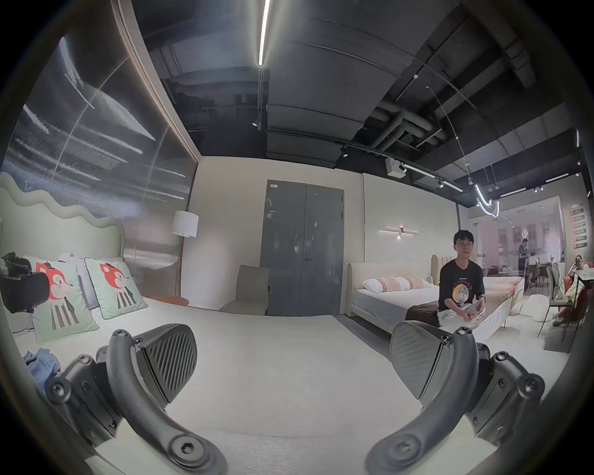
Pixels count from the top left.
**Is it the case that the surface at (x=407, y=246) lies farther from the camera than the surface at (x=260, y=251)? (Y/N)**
Y

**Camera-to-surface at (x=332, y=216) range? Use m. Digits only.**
3.13

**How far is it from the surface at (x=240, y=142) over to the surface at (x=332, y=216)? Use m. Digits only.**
2.30

